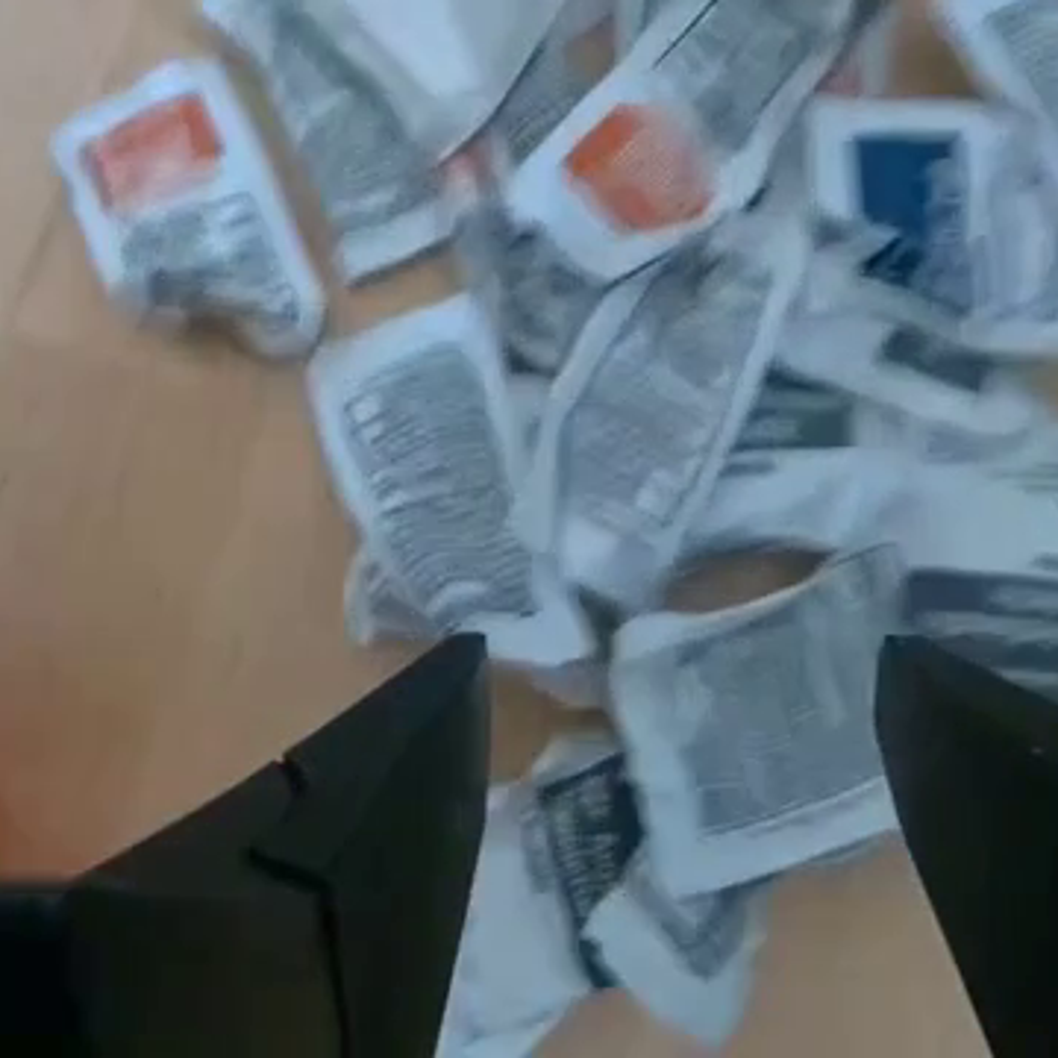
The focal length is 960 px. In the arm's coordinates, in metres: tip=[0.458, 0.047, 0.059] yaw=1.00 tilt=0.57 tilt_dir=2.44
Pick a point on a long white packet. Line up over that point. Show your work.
Long white packet: pixel (648, 166)
Going straight down, the gripper lands at: (631, 700)
Error right in the image ≈ 0.001 m
Error up in the image ≈ 0.082 m
Image right, in the arm's axes = (cos(yaw), sin(yaw)) = (cos(1.00), sin(1.00)) = (0.540, 0.841)
Image up, in the arm's axes = (-sin(yaw), cos(yaw)) = (-0.841, 0.540)
Move = error right × image right + error up × image up = 0.001 × (0.540, 0.841) + 0.082 × (-0.841, 0.540) = (-0.068, 0.045) m
Goal = tip + move = (0.458, 0.047) + (-0.068, 0.045) = (0.390, 0.092) m
Distance to move = √((-0.068)² + 0.045²) = 0.082 m
Already lined up (within 0.02 m)? 0.082 ≥ 0.02, so no
